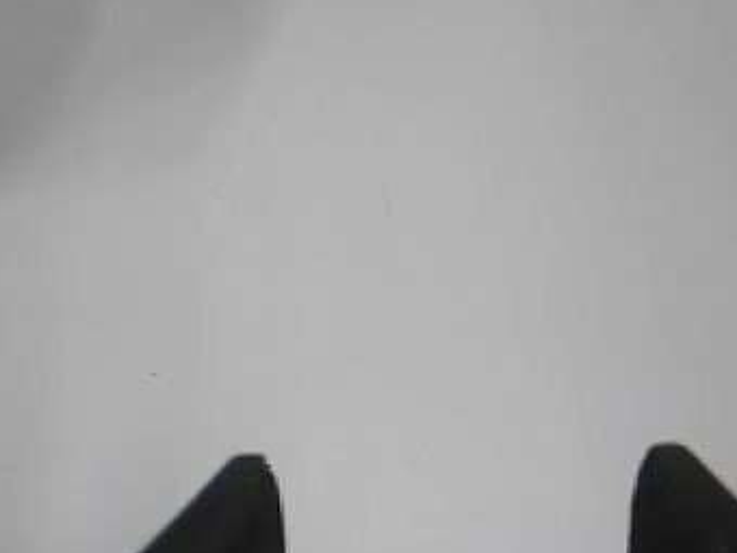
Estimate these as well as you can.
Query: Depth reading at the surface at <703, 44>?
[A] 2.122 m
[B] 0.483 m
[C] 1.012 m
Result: B
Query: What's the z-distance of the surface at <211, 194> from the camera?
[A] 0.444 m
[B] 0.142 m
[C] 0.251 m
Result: A
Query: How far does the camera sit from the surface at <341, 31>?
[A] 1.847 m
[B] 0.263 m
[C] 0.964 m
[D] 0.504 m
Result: D
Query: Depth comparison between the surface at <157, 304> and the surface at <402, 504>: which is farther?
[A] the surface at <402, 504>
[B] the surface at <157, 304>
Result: B
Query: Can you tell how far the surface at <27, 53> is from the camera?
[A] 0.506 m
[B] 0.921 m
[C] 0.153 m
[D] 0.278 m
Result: A
